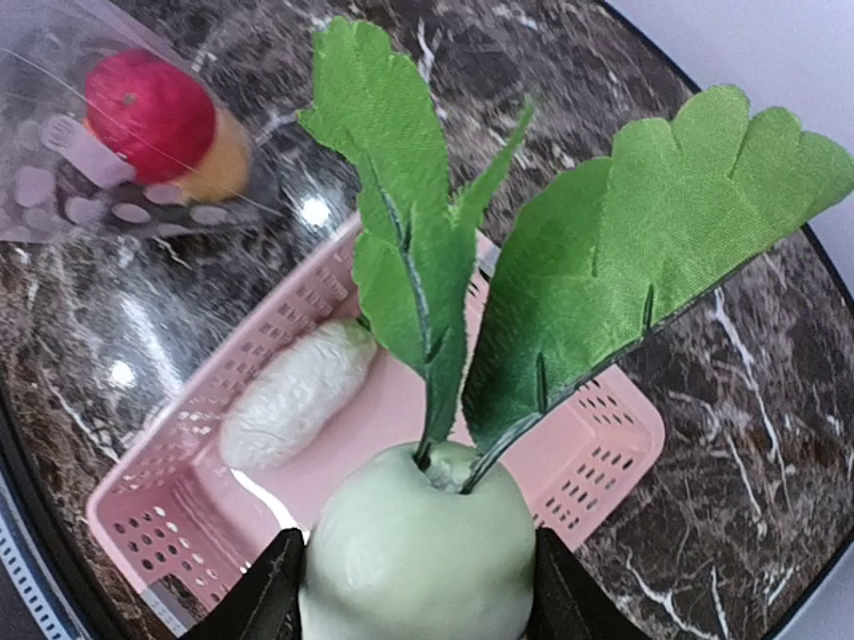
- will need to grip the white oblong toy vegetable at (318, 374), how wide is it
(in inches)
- about 1.9 inches
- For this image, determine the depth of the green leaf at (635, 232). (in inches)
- about 2.6 inches
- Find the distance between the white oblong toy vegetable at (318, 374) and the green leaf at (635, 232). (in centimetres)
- about 22.1 centimetres
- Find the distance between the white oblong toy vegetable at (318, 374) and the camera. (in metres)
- about 0.262 metres
